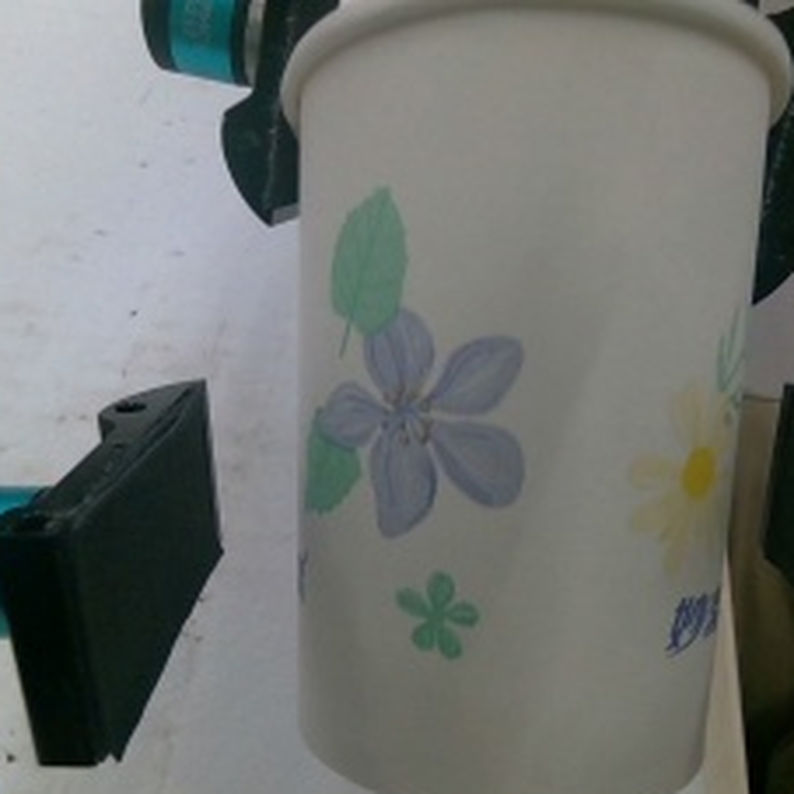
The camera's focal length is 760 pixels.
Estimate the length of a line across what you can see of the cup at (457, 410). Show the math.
Physical size ≈ 5.2 cm
Edges: (299, 410), (736, 410)
Size in the image = 736 - 299 = 437 px
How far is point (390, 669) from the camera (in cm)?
8.6
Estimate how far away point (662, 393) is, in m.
0.081
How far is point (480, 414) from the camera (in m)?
0.079
